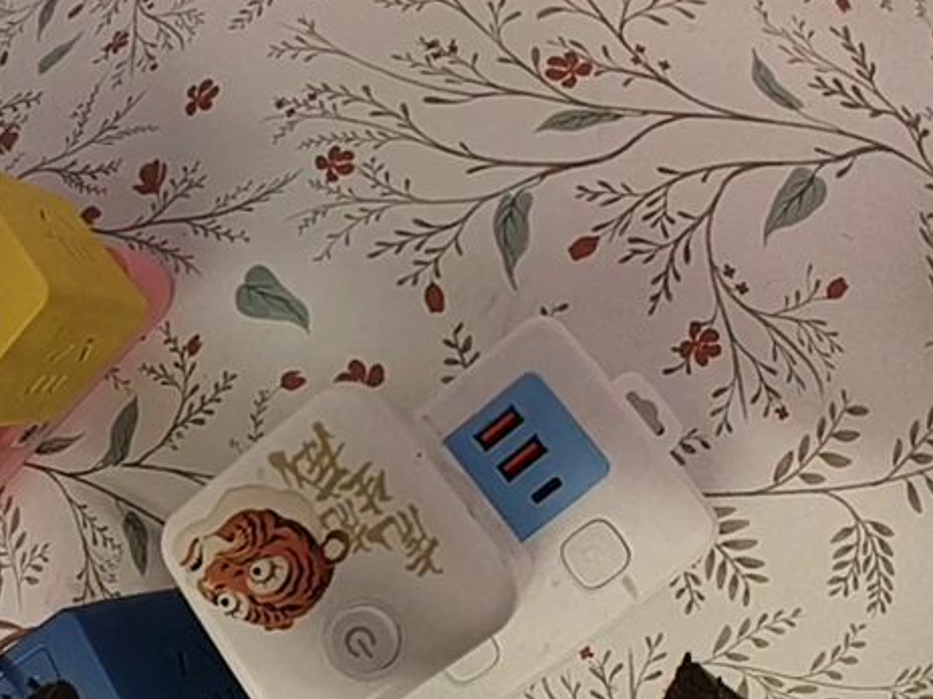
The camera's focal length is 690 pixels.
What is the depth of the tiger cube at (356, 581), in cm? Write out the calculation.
Actual span ≈ 5.5 cm
Endpoints: (258, 441), (426, 681)
Span in the image = sqrt((426 - 258)^2 + (681 - 441)^2) = 293 px
Distance from the camera = focal length * actual span / span in the image = 690 * 5.5 / 293 = 13.0 cm
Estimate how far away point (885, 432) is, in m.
0.168
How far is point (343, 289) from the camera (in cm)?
22.9
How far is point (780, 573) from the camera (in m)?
0.171
